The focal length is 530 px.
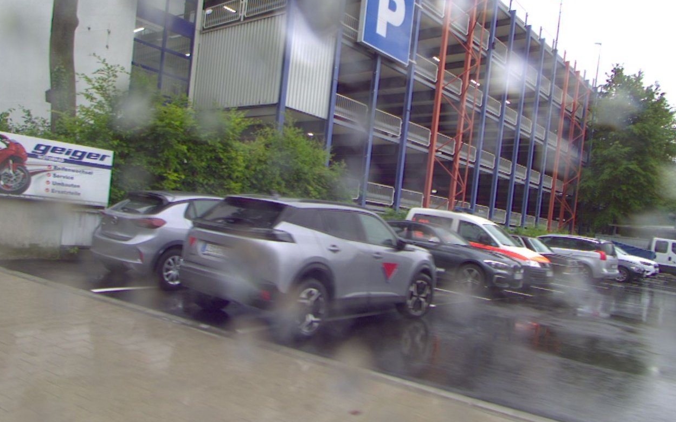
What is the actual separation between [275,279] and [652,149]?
40.9 meters

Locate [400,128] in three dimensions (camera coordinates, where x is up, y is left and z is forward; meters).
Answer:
(3.55, -2.76, 24.37)

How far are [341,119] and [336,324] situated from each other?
17931mm

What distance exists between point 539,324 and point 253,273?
535 centimetres

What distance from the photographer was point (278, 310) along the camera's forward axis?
5.52 m

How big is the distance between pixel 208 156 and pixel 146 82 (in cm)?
199

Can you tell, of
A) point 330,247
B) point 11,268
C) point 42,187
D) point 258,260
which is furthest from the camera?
point 42,187

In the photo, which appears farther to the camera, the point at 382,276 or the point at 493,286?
the point at 493,286

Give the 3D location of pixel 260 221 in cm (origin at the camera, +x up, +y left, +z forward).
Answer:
(-11, 86, 582)

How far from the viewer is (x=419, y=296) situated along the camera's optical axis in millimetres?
7973

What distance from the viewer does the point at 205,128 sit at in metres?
12.0

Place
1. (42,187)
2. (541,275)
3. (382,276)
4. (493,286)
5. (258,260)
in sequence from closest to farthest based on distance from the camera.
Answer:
(258,260) < (382,276) < (42,187) < (493,286) < (541,275)

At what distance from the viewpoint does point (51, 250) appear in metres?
9.16

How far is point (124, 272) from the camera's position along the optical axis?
8782mm

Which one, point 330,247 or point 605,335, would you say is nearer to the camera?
point 330,247

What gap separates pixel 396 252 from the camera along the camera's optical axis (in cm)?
736

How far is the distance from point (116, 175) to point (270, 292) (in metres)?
6.47

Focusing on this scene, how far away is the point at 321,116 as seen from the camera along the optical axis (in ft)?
66.4

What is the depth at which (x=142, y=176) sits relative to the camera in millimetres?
11229

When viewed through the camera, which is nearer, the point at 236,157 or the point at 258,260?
the point at 258,260

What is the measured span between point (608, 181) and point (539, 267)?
29.5 metres

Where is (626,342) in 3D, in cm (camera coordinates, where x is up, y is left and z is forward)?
(-186, -420, 798)

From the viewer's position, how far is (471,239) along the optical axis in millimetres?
15675
